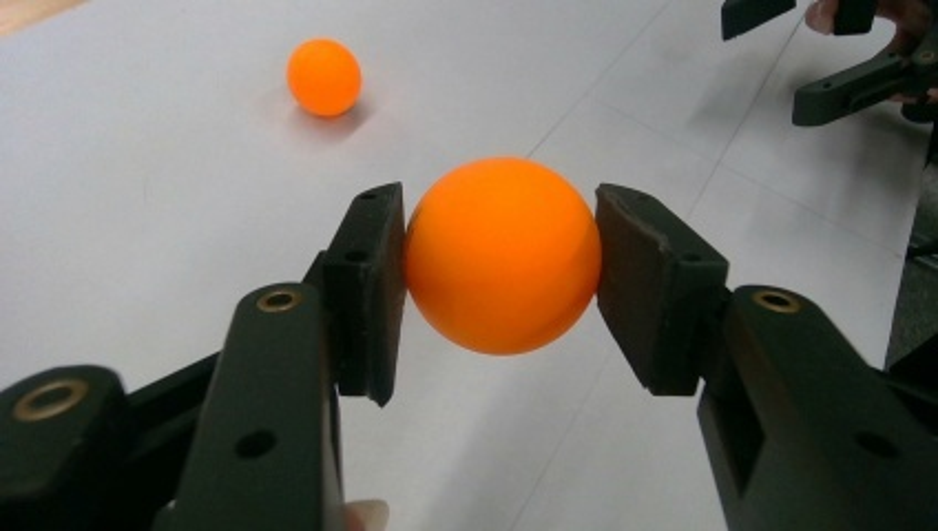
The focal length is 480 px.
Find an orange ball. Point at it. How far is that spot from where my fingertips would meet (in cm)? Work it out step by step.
Where the fingertips would meet: at (489, 244), depth ≈ 10.8 cm
Orange ball: at (324, 74), depth ≈ 25.2 cm
Forward = object depth - fingertip depth = 25.2 - 10.8 = 14.4 cm
Right of the fingertips ≈ -8.1 cm
Down from the fingertips ≈ -9.6 cm
Total distance = √(forward² + right² + down²) = √(14.4² + (-8.1)² + (-9.6)²) = 19.1 cm
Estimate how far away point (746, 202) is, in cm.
27.4
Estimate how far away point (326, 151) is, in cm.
26.4
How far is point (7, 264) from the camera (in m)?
0.212
